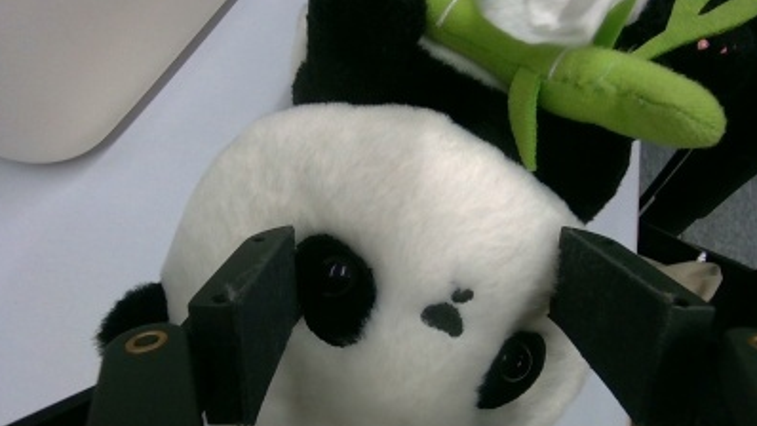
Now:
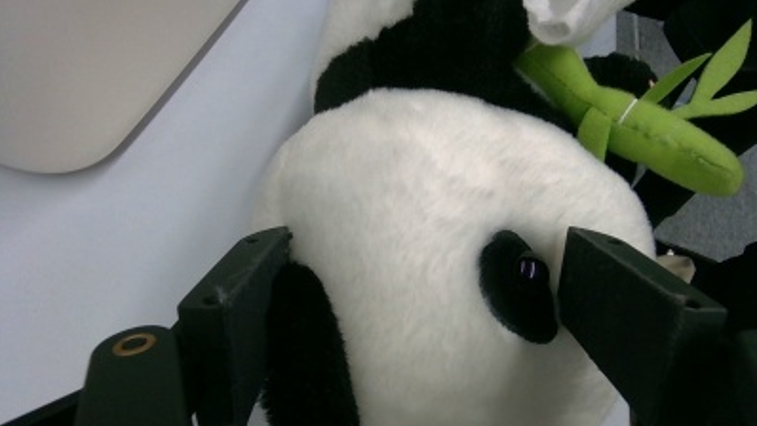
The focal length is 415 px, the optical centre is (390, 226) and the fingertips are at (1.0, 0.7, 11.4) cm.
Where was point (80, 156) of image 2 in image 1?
[70, 146]
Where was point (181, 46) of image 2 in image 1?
[172, 35]
